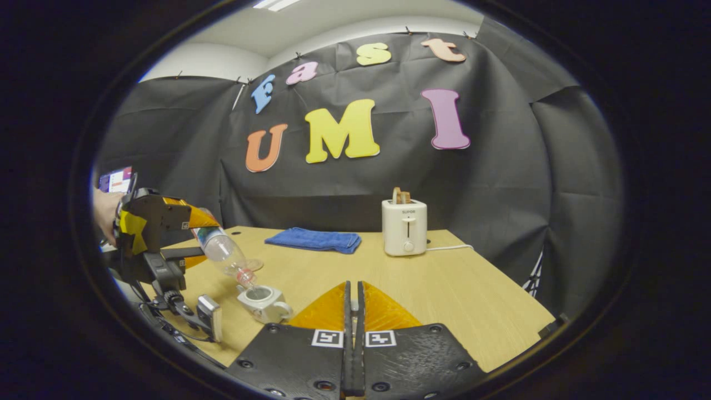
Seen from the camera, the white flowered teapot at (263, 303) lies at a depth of 7.1 inches.
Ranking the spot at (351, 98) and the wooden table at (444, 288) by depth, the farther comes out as the spot at (351, 98).
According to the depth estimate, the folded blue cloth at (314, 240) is 24.3 inches from the camera.
